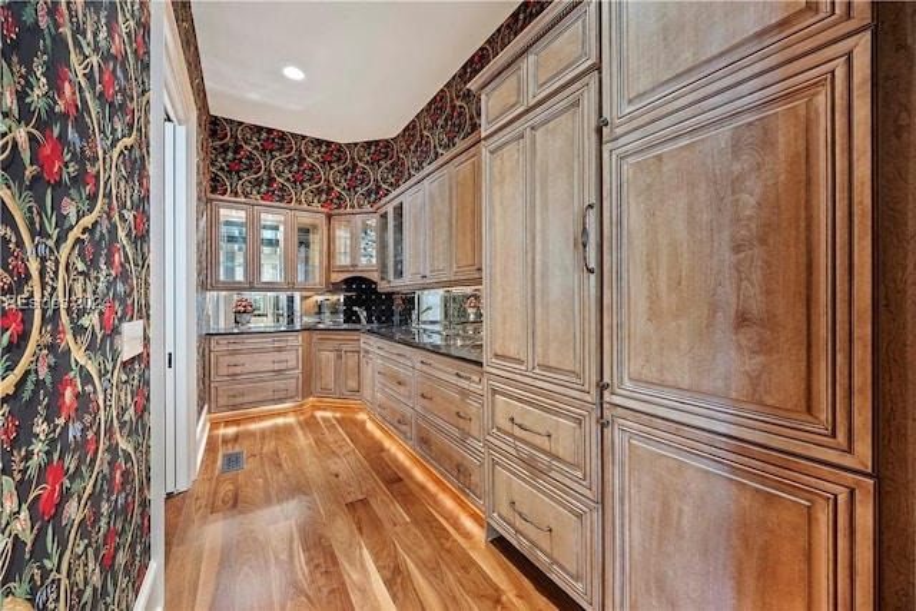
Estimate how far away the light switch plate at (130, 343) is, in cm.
125.6
